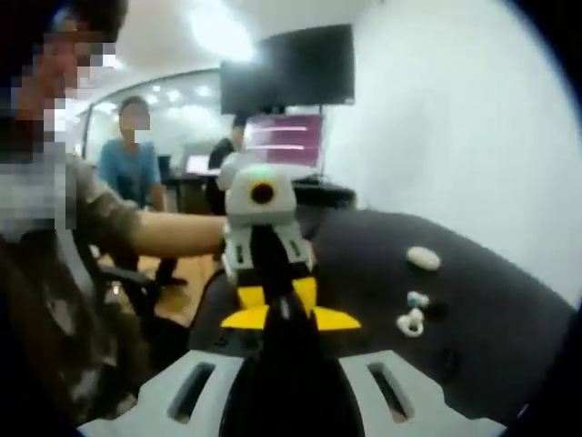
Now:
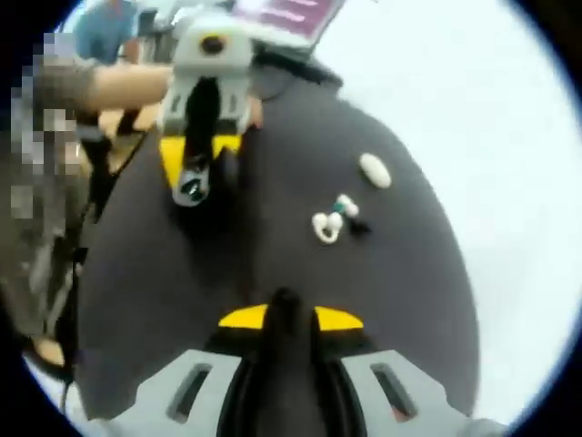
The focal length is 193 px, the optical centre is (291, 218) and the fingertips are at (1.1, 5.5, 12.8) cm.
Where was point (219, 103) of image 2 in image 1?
[284, 249]
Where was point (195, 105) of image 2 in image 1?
[257, 253]
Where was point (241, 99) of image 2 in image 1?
[300, 242]
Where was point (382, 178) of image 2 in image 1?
[434, 262]
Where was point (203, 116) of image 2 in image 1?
[271, 263]
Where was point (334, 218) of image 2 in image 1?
[414, 314]
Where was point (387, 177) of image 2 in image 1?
[436, 259]
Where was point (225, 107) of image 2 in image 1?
[290, 253]
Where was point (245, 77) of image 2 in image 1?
[294, 221]
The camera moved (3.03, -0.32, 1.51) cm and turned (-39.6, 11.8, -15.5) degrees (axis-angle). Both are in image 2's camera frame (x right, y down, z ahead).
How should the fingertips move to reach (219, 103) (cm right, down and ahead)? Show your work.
Same point in image 1: (284, 249)
Lens distortion: too large to triangulate
Depth ≈ 14.8 cm
Right of the camera ≈ -6.7 cm
Down from the camera ≈ -10.8 cm
From the fingertips = (right, down, depth) - fingertips = (-6.7, -10.8, 14.8) - (1.1, 5.5, 12.8) = (-7.8, -16.3, 2.0) cm
Is that point where the fingertips would close? no
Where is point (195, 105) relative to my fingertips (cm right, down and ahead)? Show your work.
Same point in image 1: (257, 253)
Lens distortion: too large to triangulate
Depth ≈ 14.7 cm
Right of the camera ≈ -9.4 cm
Down from the camera ≈ -11.1 cm
From the fingertips = (right, down, depth) - fingertips = (-9.4, -11.1, 14.7) - (1.1, 5.5, 12.8) = (-10.5, -16.6, 1.9) cm
Is that point where the fingertips would close? no
